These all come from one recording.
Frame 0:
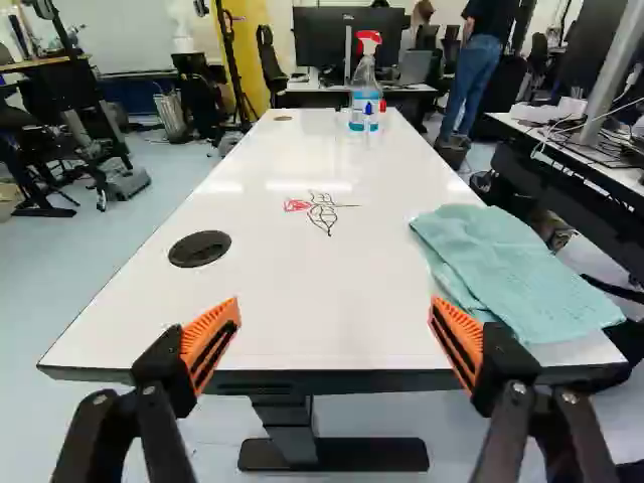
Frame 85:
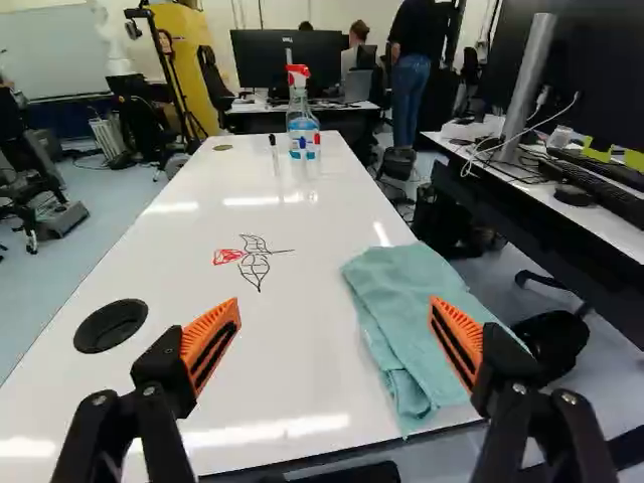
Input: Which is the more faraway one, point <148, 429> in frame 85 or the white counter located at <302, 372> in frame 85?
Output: The white counter located at <302, 372> in frame 85 is further away.
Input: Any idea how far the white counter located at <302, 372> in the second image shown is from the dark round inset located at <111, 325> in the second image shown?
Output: Around 28 centimeters.
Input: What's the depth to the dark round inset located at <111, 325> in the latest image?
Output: Its depth is about 32 centimeters.
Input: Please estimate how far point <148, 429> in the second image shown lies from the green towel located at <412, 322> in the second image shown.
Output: I get 27 centimeters.
